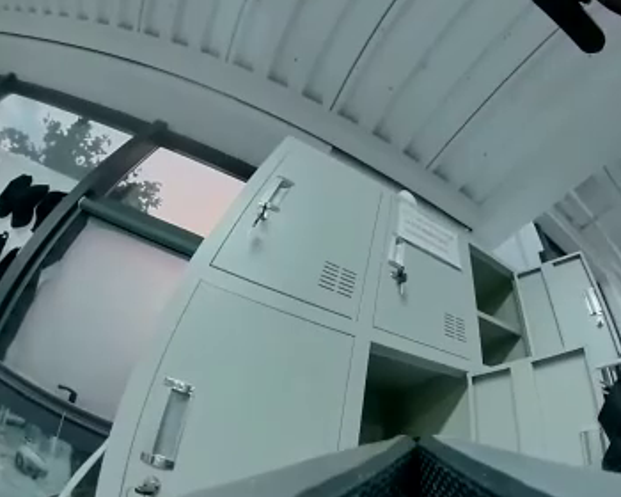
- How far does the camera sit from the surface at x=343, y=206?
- 64.9 centimetres
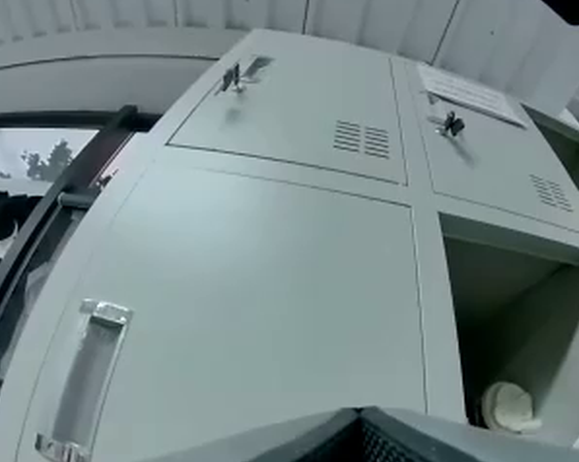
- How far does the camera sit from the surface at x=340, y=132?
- 35.0 centimetres
